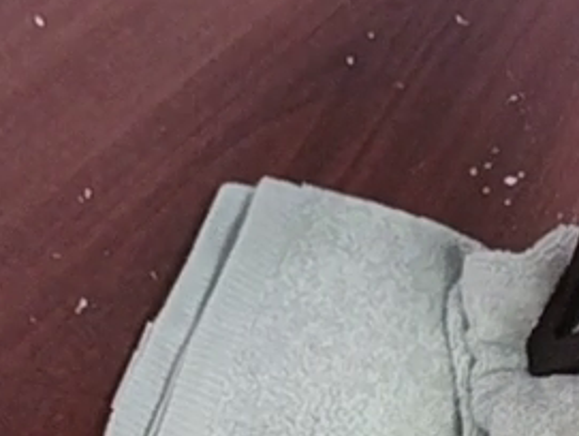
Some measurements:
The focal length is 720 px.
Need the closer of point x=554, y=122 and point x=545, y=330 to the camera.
Point x=545, y=330

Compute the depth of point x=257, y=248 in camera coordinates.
Approx. 24.0 centimetres

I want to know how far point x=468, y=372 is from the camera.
Approx. 21.4 centimetres

